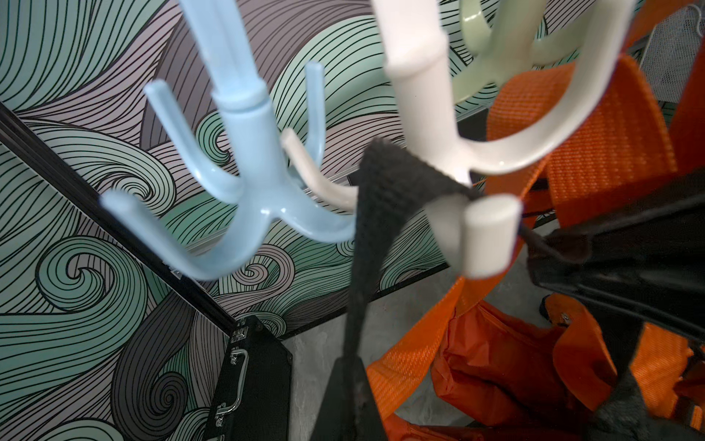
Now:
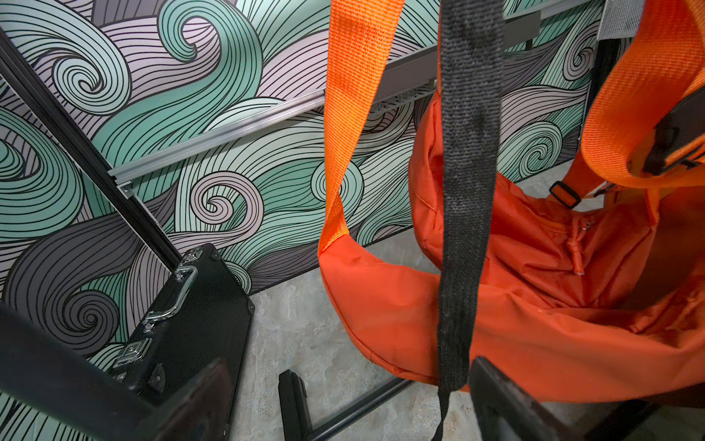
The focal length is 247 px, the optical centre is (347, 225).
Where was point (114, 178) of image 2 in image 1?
[167, 266]
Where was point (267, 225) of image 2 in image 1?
[298, 280]
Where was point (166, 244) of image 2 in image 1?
[214, 307]
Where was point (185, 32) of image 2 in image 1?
[219, 142]
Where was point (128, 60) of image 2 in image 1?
[172, 171]
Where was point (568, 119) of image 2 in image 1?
hidden
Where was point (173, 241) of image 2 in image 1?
[218, 302]
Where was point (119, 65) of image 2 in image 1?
[164, 177]
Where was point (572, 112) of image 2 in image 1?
hidden
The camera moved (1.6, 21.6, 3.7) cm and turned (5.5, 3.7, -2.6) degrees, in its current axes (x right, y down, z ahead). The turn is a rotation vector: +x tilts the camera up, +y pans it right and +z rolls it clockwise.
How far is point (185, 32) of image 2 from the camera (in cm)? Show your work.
Match in image 1: (219, 142)
Lens distortion: small, but non-square pixels can throw off triangulation
Estimated depth ≈ 46.2 cm
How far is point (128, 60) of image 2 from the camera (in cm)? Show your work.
Match in image 1: (172, 171)
Lens distortion: small, but non-square pixels can throw off triangulation
Estimated depth ≈ 45.9 cm
